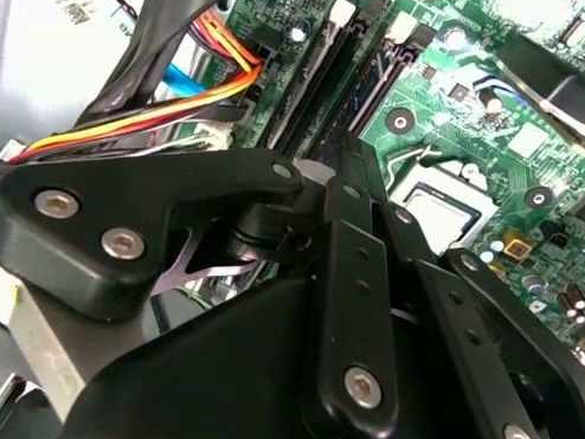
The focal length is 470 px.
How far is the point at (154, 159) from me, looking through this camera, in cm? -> approximately 9.9 cm
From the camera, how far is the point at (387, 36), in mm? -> approximately 159 mm
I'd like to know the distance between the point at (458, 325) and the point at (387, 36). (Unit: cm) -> approximately 11.0 cm
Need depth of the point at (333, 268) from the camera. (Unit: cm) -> approximately 8.7 cm
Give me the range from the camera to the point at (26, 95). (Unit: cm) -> approximately 22.1 cm
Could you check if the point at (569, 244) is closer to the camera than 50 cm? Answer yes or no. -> yes
